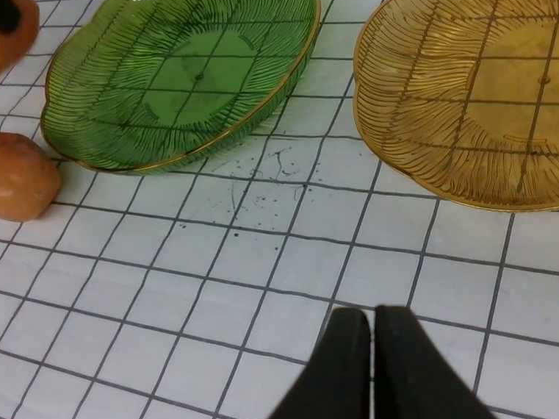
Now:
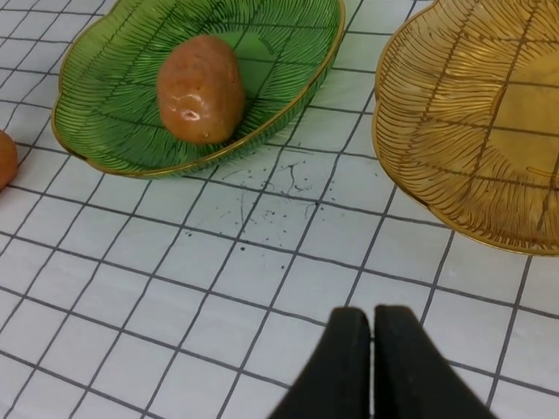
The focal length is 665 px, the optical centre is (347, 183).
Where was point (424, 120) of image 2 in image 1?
[403, 99]
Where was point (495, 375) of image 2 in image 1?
[486, 330]
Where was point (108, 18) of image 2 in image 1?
[89, 28]
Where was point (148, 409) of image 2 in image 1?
[155, 393]
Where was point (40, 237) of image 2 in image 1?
[37, 240]
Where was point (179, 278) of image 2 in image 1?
[176, 267]
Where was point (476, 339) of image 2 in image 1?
[466, 299]
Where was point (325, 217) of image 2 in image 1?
[314, 198]
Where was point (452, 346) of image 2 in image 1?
[444, 307]
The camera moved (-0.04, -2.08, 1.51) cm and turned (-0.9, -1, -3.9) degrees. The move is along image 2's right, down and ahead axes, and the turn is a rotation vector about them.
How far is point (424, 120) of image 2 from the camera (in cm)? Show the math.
In image 1: (403, 99)
Lens distortion: small
Without the rotation = (403, 99) rotated by (0.9, 1, 3.9) degrees = (421, 93)
Shift in y = 93 − 120 = -27 px
Pixels from centre = 93 − 183 = -90 px
Depth = (focal length × move down − pixels from centre × move ahead) / shift = (665 × (-2.08) − (-90) × 1.51) / (-27) = (-1383.2 − (-135.9)) / (-27) = -1247.3 / (-27) = 46.2 cm
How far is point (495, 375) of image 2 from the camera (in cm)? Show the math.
In image 1: (486, 330)
Lens distortion: small
Without the rotation = (486, 330) rotated by (0.9, 1, 3.9) degrees = (488, 329)
Shift in y = 329 − 375 = -46 px
Pixels from centre = 329 − 183 = 146 px
Depth = (focal length × move down − pixels from centre × move ahead) / shift = (665 × (-2.08) − 146 × 1.51) / (-46) = (-1383.2 − 220.46) / (-46) = -1603.66 / (-46) = 34.9 cm
